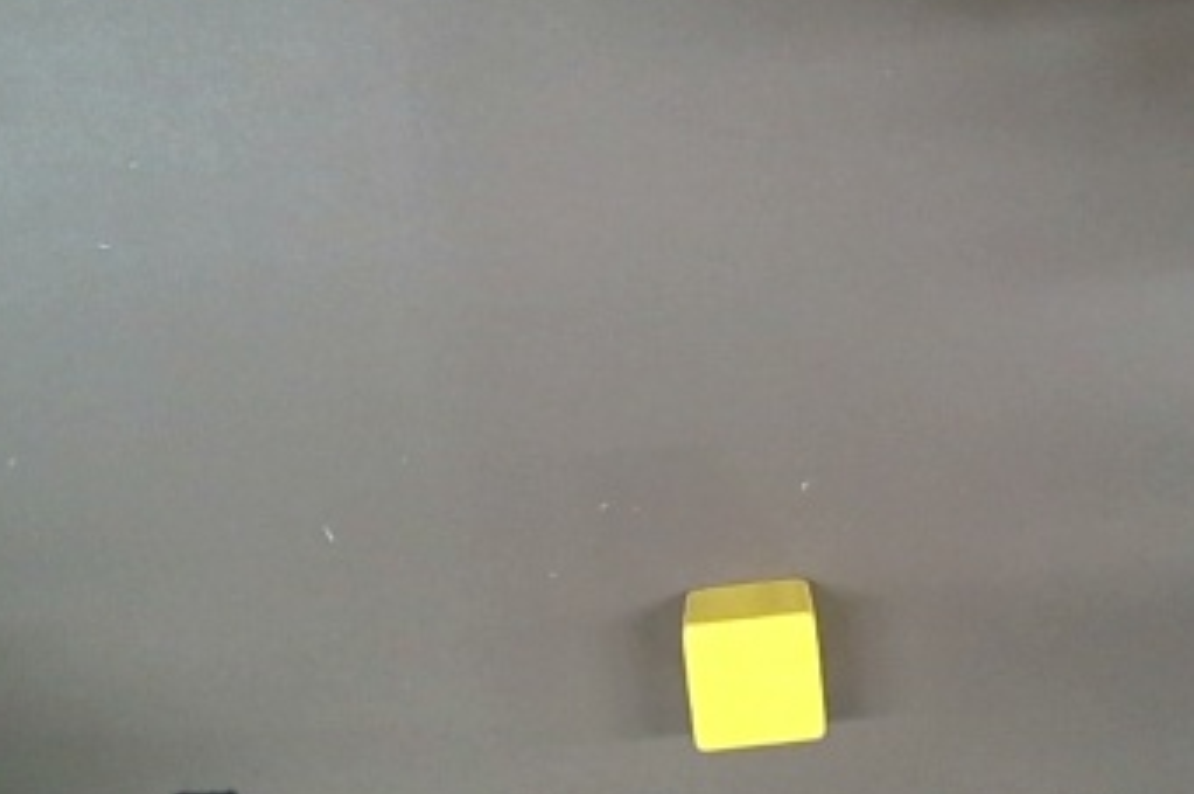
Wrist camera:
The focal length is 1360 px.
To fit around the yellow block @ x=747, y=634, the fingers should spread 4.8 cm.
